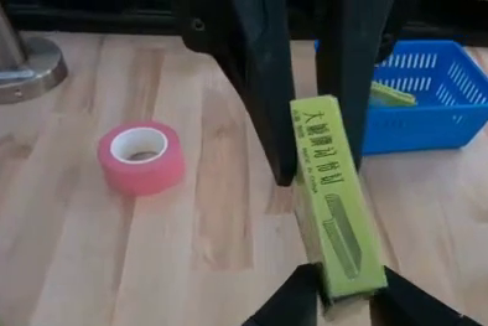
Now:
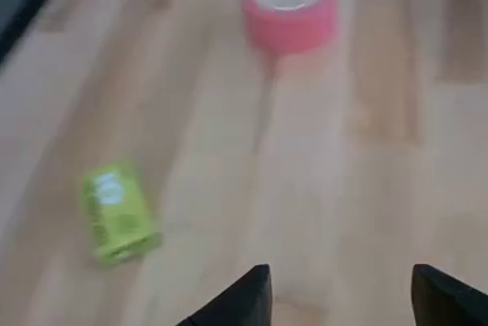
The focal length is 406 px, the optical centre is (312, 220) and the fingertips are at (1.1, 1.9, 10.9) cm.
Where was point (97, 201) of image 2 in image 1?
out of view
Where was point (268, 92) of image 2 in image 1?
[126, 230]
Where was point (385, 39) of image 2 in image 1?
[225, 178]
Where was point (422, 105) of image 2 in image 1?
[254, 233]
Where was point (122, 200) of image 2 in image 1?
out of view
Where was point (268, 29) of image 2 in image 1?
[123, 178]
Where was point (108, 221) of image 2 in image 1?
out of view
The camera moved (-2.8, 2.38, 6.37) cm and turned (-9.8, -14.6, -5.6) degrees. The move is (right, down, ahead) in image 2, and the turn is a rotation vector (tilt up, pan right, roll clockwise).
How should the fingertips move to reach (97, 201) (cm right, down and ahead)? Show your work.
Same point in image 1: out of view, so can't triangulate
Depth ≈ 19.2 cm
Right of the camera = (x - centre x) × depth / focal length = (97 - 312) × 19.2 / 406 = -10.2 cm
Down from the camera = (y - centre y) × depth / focal length = (201 - 220) × 19.2 / 406 = -0.9 cm
Offset = (right, down, depth) - fingertips = (-10.2, -0.9, 19.2) - (1.1, 1.9, 10.9) = (-11.3, -2.8, 8.3) cm
If I closed now, would that point be between the fingertips? no
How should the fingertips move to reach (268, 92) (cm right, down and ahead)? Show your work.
Same point in image 1: (126, 230)
Lens distortion: small
Corrected for the turn = (126, 230) rotated by (9.8, 14.6, 5.6) degrees = (242, 150)
Parallax in y = 150 - 92 = 58 px
Pixels from centre = 150 - 220 = -70 px
Depth = (focal length × move down - pixels from centre × move ahead) / parallax = (406 × 2.38 - (-70) × 6.37) / 58 = (966.28 - (-445.9)) / 58 = 1412.18 / 58 = 24.3 cm
Right of the camera = (x - centre x) × depth / focal length = (268 - 312) × 24.3 / 406 = -2.6 cm
Down from the camera = (y - centre y) × depth / focal length = (92 - 220) × 24.3 / 406 = -7.7 cm
Offset = (right, down, depth) - fingertips = (-2.6, -7.7, 24.3) - (1.1, 1.9, 10.9) = (-3.7, -9.6, 13.4) cm
If I closed now, would that point be between the fingertips? no
